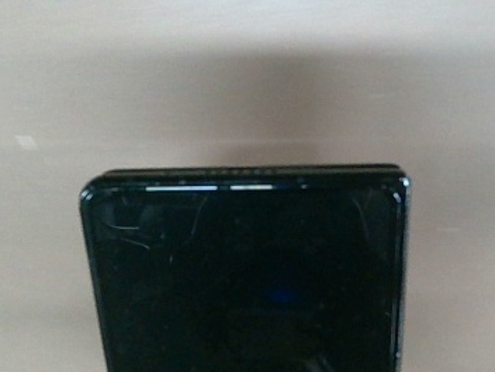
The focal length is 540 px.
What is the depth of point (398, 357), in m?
0.129
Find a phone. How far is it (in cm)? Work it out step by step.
Location: (247, 283)
Opposite edges: (108, 369), (398, 369)
Apparent size = 398 - 108 = 290 px
Actual size ~ 7.0 cm
Depth = focal length * actual size / apparent size = 540 * 7.0 / 290 = 13.0 cm
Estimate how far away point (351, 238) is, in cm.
11.8
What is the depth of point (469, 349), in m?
0.226
